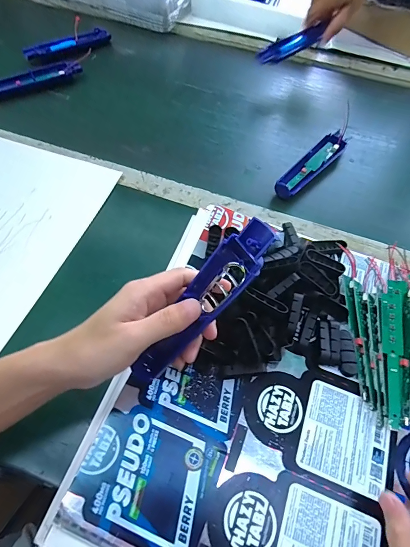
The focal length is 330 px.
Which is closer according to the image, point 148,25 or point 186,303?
point 186,303

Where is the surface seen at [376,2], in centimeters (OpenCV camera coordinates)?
(33.7, -53.2, 65.8)

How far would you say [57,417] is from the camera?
32.4 cm

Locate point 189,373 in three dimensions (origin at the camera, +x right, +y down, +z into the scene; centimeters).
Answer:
(-1.6, 10.2, 34.2)

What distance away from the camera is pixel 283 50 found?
0.604 m

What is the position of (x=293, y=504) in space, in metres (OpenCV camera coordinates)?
(0.076, 0.198, 0.286)

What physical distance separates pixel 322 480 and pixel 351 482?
2.5 cm

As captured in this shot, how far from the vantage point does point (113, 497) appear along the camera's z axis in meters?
0.281

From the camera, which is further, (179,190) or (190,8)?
(190,8)

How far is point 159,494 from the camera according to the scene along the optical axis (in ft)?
0.935

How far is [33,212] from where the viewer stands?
448mm

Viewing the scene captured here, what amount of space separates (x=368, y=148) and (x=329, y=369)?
1.311 ft

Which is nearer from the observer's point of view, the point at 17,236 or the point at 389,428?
the point at 389,428

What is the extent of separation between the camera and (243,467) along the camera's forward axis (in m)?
0.299

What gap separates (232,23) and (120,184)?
0.511m

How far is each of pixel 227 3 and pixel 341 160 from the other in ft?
1.558

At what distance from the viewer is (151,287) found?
0.894 feet

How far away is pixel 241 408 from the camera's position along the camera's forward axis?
0.326 meters

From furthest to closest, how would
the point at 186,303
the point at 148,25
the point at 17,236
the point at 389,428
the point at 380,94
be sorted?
the point at 148,25
the point at 380,94
the point at 17,236
the point at 389,428
the point at 186,303

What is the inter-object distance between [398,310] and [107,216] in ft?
1.210

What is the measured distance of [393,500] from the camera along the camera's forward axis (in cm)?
26.2

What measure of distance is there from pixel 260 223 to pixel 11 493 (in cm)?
64.9

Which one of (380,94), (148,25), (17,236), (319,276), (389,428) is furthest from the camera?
(148,25)
